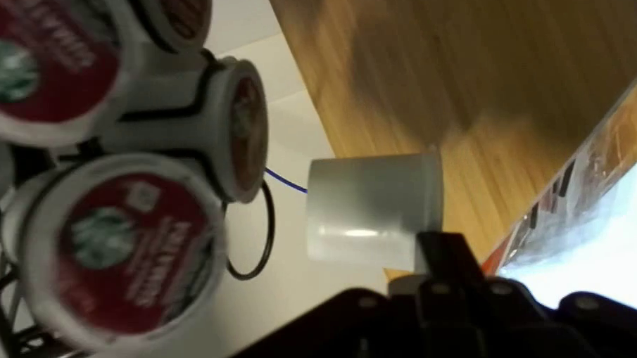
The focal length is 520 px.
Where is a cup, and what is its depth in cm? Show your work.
Location: (369, 209)
Edges: (306, 213), (442, 213)
Apparent span = 442 − 306 = 136 px
Physical span ≈ 4.8 cm
Depth = focal length × physical span / apparent span = 520 × 4.8 / 136 = 18.4 cm
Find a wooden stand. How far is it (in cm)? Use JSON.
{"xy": [383, 47], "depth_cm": 25.7}
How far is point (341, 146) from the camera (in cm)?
31.0
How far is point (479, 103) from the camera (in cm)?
22.3
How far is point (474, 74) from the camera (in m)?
0.220
